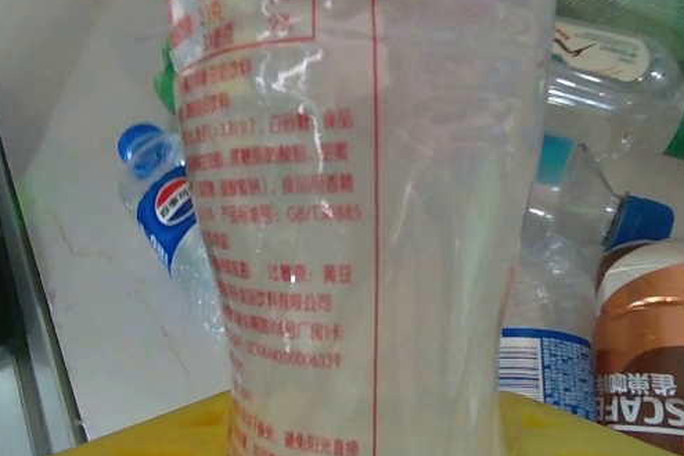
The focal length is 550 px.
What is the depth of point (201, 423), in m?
0.08
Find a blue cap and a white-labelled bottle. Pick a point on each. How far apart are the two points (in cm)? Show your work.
Blue cap: at (645, 219), depth: about 24.6 cm
White-labelled bottle: at (621, 94), depth: about 26.6 cm
Gap in the image plane: about 6.2 cm
Depth gap = 26.6 - 24.6 = 2.0 cm
Distance = sqrt(gap in the image plane^2 + depth gap^2) = sqrt(6.2^2 + 2.0^2) = 6.5 cm
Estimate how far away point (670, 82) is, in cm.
26.9
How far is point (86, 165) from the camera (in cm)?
35.5
